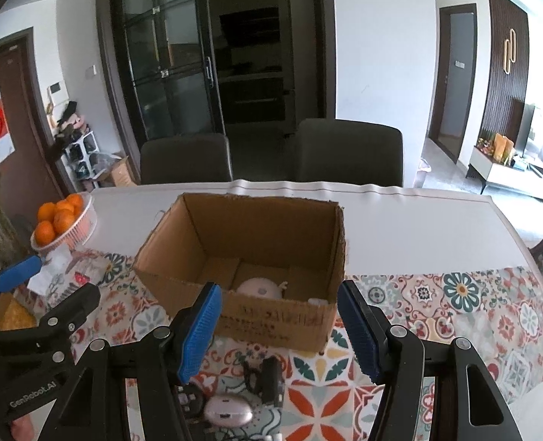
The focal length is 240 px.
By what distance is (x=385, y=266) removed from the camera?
0.38 m

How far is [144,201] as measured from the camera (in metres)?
0.62

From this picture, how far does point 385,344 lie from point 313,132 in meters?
0.73

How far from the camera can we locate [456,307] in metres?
0.29

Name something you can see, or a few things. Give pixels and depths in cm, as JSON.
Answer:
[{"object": "pale pink round gadget", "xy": [259, 287], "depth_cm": 33.5}, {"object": "open cardboard box", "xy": [271, 317], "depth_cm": 21.8}, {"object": "table", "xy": [409, 226], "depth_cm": 45.5}]

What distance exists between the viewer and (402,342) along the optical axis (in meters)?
0.06

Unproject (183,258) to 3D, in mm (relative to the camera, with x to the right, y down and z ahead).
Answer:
(-137, 59, 345)

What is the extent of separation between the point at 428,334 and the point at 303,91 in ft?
4.83

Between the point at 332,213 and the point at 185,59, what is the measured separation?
150.3 cm

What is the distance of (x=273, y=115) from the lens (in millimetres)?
3055

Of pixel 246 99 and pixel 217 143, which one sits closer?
pixel 217 143

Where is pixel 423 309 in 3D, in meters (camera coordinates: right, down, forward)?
(0.247, 0.144, 0.305)

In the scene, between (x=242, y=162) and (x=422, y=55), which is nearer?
(x=422, y=55)

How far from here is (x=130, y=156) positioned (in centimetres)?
158.0

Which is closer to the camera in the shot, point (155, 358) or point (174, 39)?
point (155, 358)

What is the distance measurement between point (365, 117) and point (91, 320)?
1.48 meters

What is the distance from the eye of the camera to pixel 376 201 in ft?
1.74

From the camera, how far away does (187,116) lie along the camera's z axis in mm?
1455
